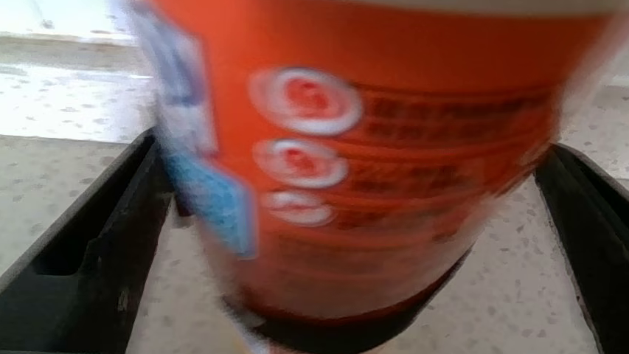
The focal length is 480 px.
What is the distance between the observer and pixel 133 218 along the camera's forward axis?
0.081 meters

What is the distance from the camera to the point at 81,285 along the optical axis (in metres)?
0.067

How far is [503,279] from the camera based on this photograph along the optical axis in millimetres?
176

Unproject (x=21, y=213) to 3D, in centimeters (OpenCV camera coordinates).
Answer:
(-10.6, 1.3, 17.3)

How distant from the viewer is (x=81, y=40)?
0.172 m

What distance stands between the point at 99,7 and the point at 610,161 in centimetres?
21.1

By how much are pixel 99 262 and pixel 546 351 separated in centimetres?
15.1

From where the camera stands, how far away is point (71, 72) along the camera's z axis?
168mm

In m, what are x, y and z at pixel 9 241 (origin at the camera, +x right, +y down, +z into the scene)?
(-0.106, 0.022, 0.167)

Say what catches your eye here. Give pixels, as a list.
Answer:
- orange bottle (358, 148)

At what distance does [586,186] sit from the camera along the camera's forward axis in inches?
3.40

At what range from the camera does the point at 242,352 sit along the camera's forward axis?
0.155m

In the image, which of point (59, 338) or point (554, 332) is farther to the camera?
point (554, 332)

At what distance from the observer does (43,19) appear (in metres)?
0.168

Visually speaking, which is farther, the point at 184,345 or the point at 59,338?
the point at 184,345

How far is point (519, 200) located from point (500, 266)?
32 millimetres
